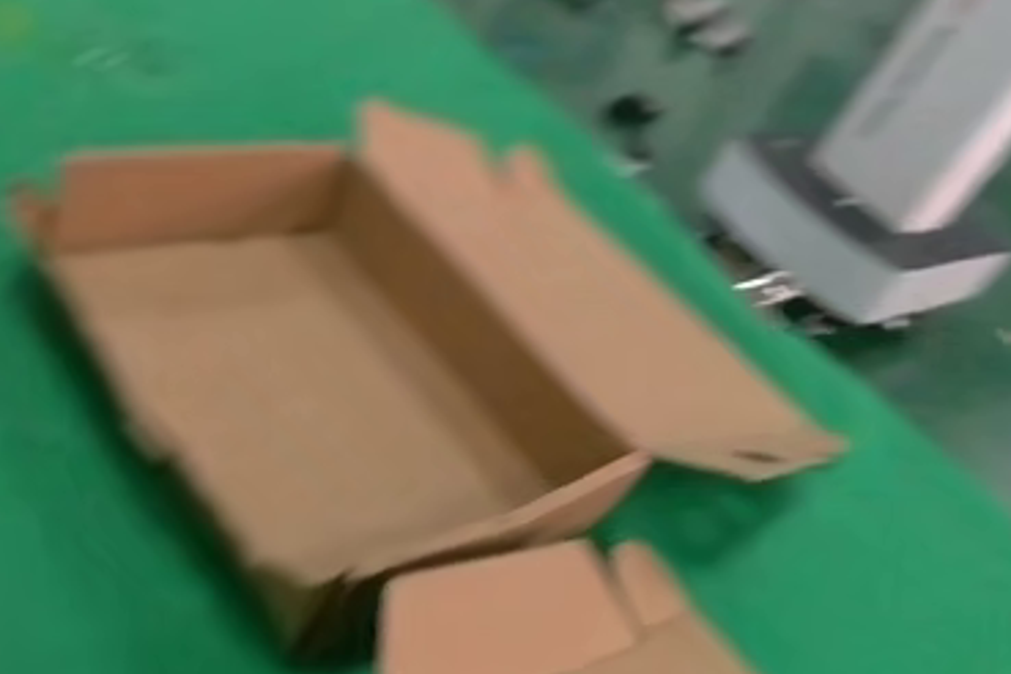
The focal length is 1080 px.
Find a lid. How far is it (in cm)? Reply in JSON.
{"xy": [623, 343], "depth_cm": 62.4}
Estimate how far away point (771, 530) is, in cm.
57.5
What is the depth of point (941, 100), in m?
2.315
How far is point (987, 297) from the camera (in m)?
3.119
